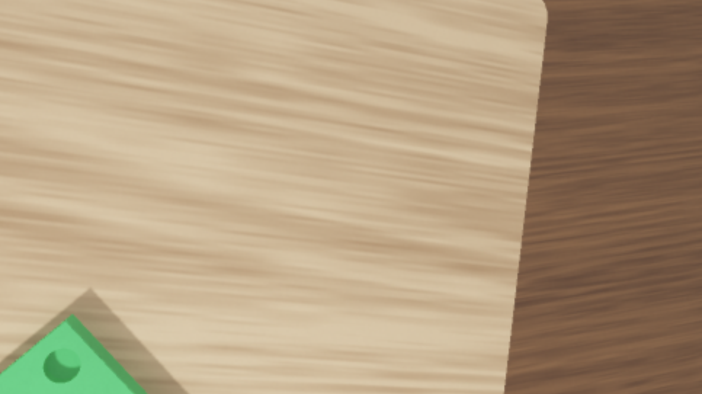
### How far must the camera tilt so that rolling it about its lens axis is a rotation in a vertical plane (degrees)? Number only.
78

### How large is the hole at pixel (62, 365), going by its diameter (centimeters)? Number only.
1.5

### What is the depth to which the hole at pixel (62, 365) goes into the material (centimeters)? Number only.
0.5

